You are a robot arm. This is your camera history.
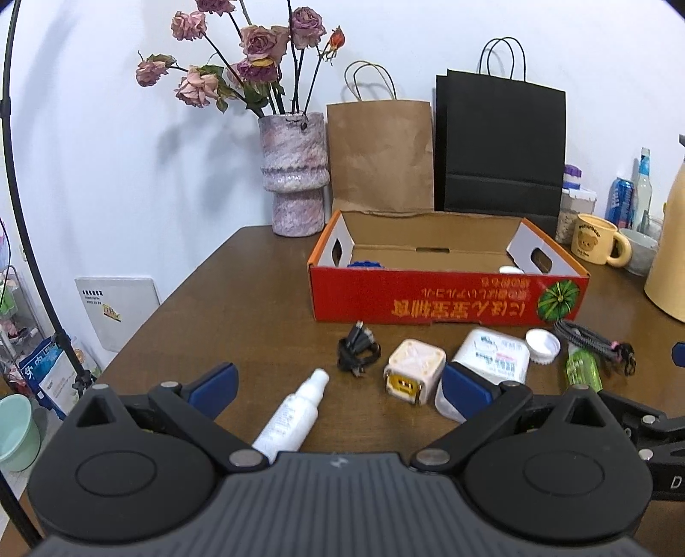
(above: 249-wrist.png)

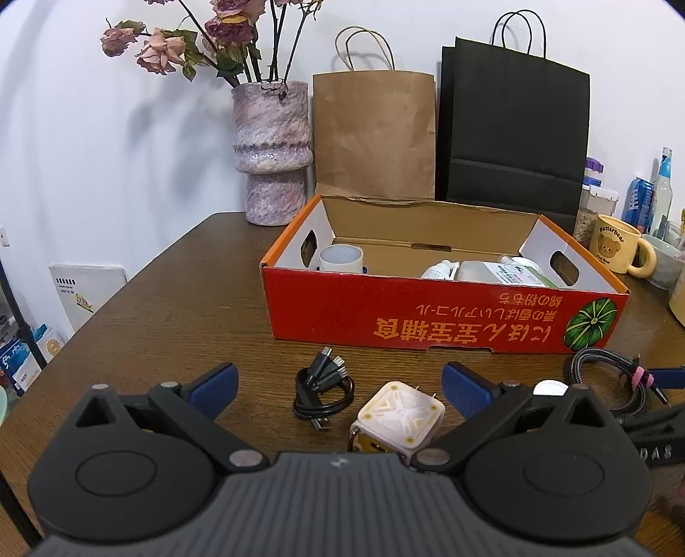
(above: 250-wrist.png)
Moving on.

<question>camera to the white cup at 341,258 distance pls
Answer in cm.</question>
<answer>Close to 33.3 cm.</answer>
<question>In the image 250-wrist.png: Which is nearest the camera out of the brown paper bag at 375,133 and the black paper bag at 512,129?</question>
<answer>I'd say the black paper bag.</answer>
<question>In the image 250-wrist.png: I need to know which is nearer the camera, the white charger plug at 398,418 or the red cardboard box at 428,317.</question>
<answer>The nearer one is the white charger plug.</answer>
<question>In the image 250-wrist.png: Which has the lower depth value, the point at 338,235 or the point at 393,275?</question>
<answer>I'd say the point at 393,275.</answer>
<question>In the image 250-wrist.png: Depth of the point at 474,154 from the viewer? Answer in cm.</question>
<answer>I'd estimate 43.2 cm.</answer>
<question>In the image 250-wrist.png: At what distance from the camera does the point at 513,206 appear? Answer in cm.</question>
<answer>Somewhere near 46.0 cm.</answer>
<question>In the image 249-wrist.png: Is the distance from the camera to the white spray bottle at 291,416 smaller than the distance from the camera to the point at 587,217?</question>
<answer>Yes</answer>
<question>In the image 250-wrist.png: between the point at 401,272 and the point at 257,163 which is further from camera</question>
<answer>The point at 257,163 is farther.</answer>
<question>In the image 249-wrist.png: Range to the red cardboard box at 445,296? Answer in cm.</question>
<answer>Somewhere near 32.8 cm.</answer>
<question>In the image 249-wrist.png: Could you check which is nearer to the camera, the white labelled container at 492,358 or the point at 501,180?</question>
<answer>Pretty sure it's the white labelled container at 492,358.</answer>
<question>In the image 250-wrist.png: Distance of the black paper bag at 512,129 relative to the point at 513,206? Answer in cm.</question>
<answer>That's roughly 12.8 cm.</answer>
